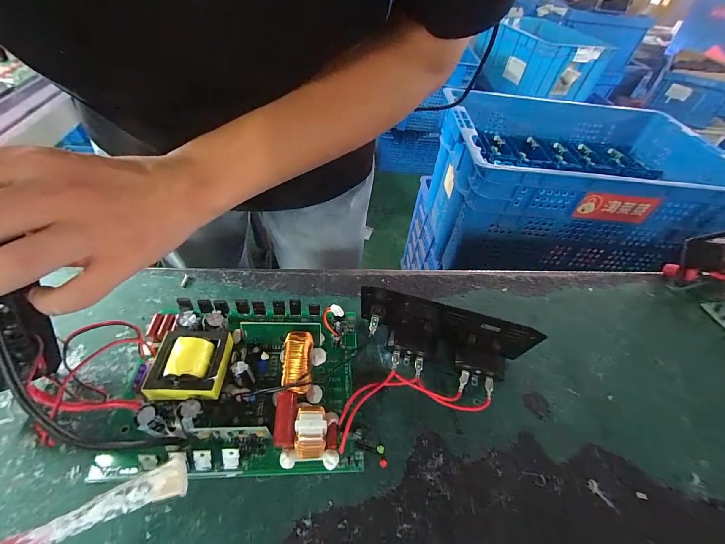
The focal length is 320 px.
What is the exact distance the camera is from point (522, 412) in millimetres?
244

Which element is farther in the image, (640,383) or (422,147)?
(422,147)

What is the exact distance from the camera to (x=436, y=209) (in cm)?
89.6

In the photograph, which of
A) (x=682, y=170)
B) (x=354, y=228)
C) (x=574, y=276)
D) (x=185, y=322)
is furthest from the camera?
(x=682, y=170)

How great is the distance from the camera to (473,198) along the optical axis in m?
0.629

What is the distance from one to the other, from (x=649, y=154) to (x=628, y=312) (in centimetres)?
75.6

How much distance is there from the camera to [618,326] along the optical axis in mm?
313

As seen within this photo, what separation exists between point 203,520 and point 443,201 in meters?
0.780

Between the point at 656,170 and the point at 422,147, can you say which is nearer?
the point at 656,170

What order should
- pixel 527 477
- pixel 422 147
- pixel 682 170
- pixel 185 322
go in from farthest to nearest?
pixel 422 147 > pixel 682 170 > pixel 185 322 > pixel 527 477

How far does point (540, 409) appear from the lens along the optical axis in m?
0.247

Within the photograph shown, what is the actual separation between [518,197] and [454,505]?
55.1cm

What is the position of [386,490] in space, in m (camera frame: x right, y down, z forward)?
(0.015, 0.140, 0.204)

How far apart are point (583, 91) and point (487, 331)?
1.837m

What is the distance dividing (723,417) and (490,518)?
212 millimetres

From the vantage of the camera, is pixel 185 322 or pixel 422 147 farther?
pixel 422 147

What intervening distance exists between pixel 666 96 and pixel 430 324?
2563 millimetres

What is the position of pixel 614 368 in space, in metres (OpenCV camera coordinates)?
(0.218, 0.084, 0.277)

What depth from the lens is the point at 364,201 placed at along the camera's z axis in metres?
0.451

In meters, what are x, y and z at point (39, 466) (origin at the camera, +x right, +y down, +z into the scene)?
(-0.203, 0.122, 0.196)

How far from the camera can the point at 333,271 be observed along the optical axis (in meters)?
0.334

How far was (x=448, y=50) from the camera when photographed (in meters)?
0.247

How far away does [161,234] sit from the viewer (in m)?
0.194
